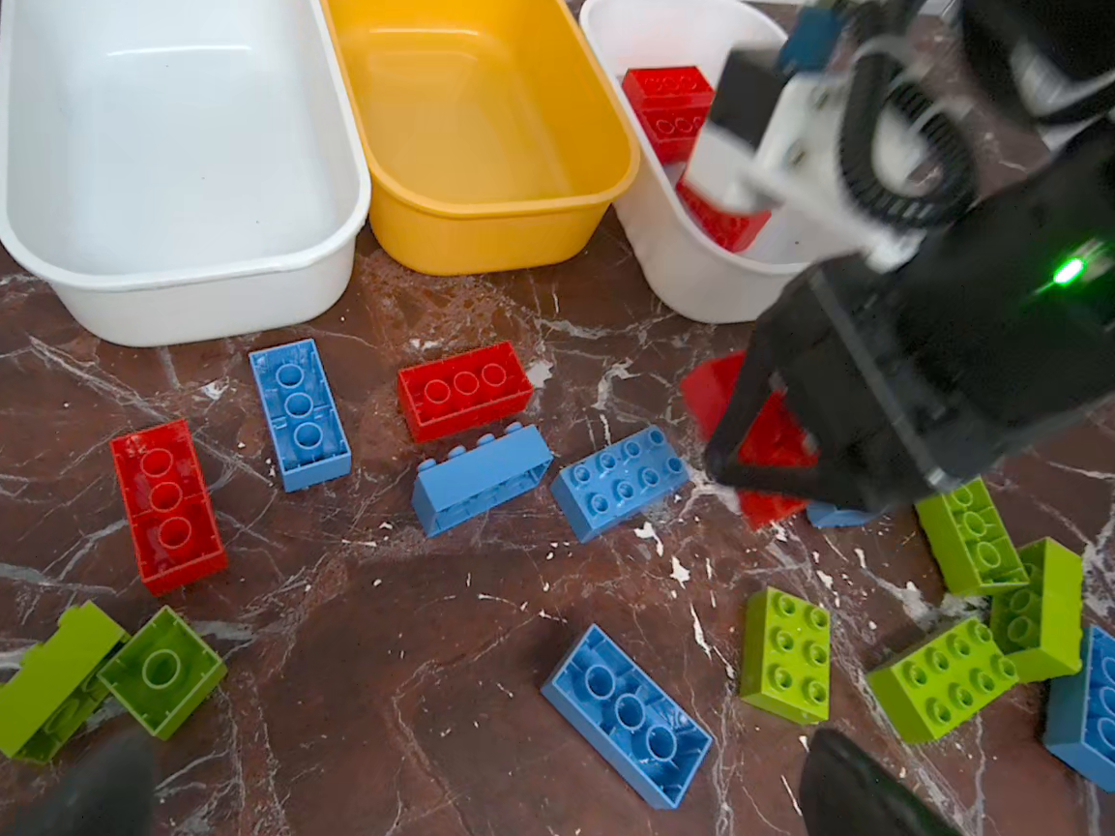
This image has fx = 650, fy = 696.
If this photo were rotated a quarter turn counterclockwise, would the red lego at (x=159, y=469) end up above or below the blue brick at (x=642, y=731)?
Answer:
below
If you numbered the red lego at (x=159, y=469) and the blue brick at (x=642, y=731) from left to right, which would get number 1: the red lego at (x=159, y=469) or the blue brick at (x=642, y=731)?
Answer:
the red lego
